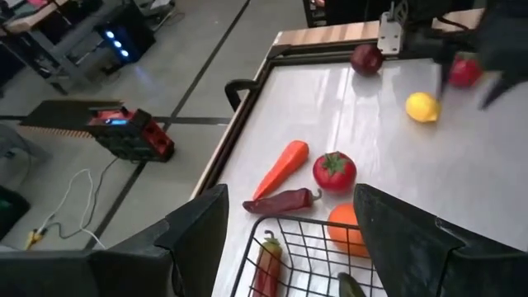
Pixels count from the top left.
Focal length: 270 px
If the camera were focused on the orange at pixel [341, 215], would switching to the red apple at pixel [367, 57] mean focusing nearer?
No
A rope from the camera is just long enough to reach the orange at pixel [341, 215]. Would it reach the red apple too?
No
